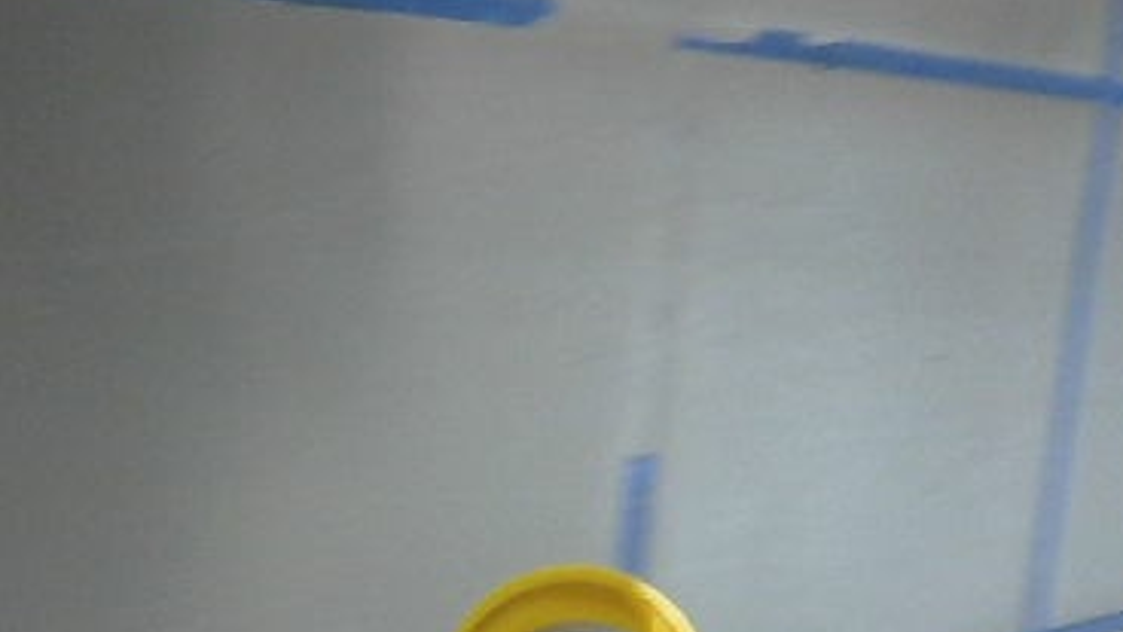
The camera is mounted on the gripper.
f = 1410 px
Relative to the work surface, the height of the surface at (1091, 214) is 0.054 m.
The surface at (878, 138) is 0.029 m above the work surface.
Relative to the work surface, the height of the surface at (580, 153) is 0.000 m.
